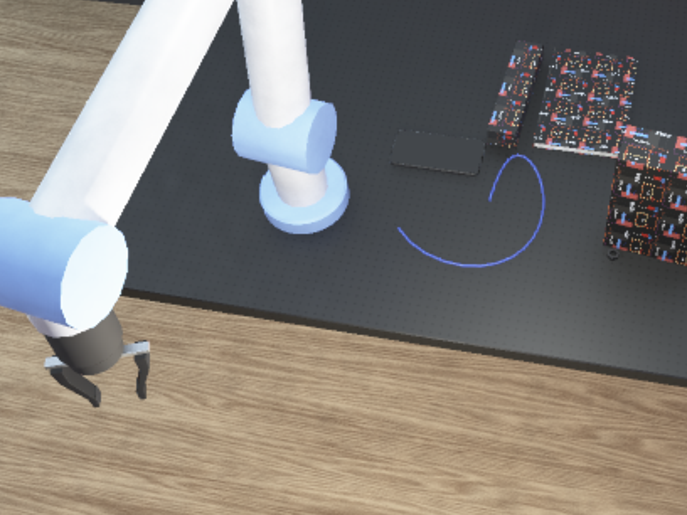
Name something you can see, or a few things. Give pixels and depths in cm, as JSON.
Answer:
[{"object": "box", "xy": [667, 196], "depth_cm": 127.7}, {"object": "book", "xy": [586, 103], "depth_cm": 156.8}]

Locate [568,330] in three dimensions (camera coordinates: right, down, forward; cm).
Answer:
(32.6, 10.6, 136.7)

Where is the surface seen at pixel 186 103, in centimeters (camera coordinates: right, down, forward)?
(-27.2, -26.9, 170.8)

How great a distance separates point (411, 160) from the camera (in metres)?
1.561

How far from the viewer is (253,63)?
4.261ft

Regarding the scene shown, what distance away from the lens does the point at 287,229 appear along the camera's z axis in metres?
1.518

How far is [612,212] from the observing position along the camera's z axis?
1.358 metres

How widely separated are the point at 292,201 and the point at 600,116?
0.523 meters

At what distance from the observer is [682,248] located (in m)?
1.360

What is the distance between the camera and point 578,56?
5.332 feet

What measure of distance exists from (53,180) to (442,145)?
29.52 inches

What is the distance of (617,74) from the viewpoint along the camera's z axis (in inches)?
62.65

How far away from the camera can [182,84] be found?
1.050 meters
